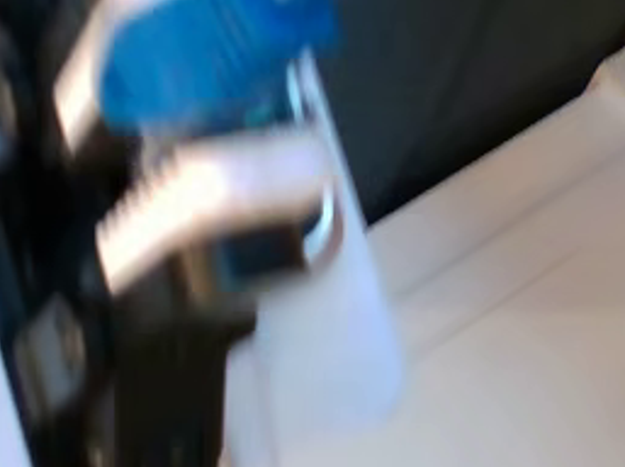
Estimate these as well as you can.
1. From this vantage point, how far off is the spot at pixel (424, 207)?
The camera is 176 centimetres from the spot at pixel (424, 207).
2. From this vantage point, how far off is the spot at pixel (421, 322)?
The camera is 168 centimetres from the spot at pixel (421, 322).
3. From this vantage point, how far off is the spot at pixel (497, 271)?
The camera is 173 centimetres from the spot at pixel (497, 271).
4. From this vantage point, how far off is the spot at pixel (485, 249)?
The camera is 175 centimetres from the spot at pixel (485, 249).
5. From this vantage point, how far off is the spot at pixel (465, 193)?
The camera is 179 centimetres from the spot at pixel (465, 193).
